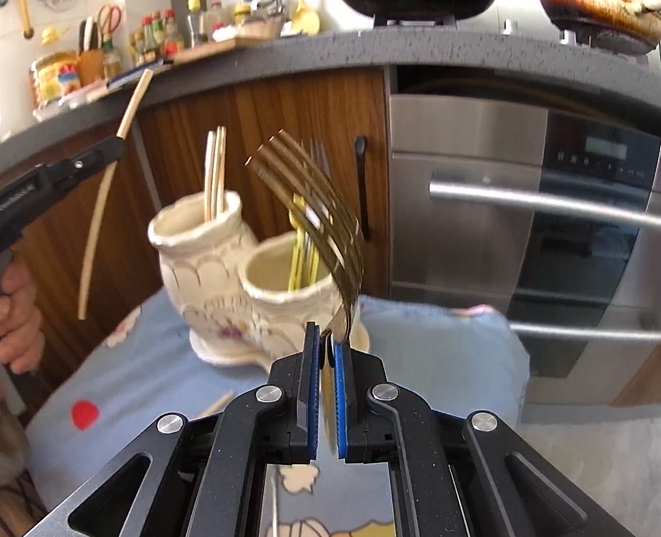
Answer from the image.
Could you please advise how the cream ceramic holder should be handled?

Gently, as it could break

I need the actual distance from point (510, 312) to the double ceramic holder at (223, 284), not the on-screen one. I need it in metres. Answer in JSON.

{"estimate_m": 0.443}

farther from camera: the blue cloth at (431, 351) than point (533, 389)? Answer in JSON.

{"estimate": false}

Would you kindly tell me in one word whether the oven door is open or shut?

Shut

Determine the distance from the blue cloth at (431, 351) to point (533, 389). I need it in metres. Answer in JSON.

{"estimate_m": 0.465}

how far away is the double ceramic holder at (223, 284) from the camera in this shot
I need it in metres. Answer in JSON.

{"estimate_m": 0.233}

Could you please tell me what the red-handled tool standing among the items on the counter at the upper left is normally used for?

Cutting things

